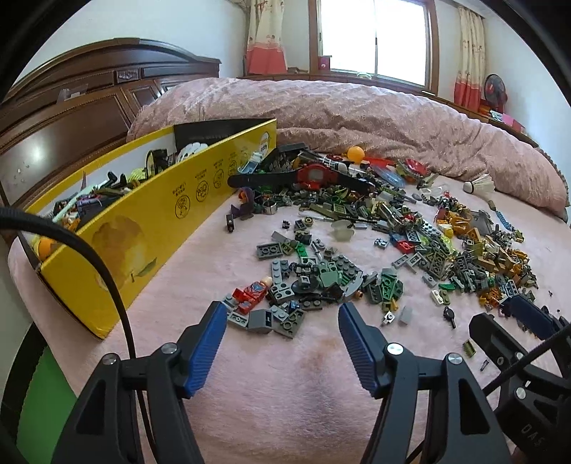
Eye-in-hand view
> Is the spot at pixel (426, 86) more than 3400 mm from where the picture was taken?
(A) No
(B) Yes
(A)
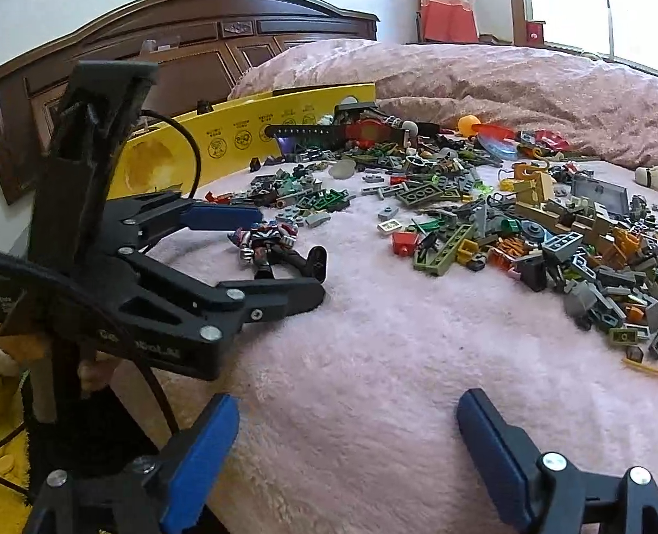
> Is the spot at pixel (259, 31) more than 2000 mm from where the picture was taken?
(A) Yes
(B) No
(B)
